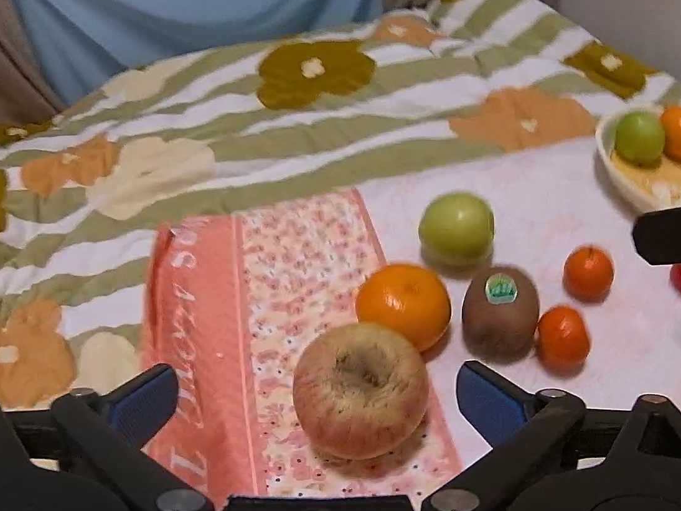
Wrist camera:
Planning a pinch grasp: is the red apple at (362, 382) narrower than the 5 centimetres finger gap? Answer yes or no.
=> No
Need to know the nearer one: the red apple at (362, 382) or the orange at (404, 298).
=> The red apple
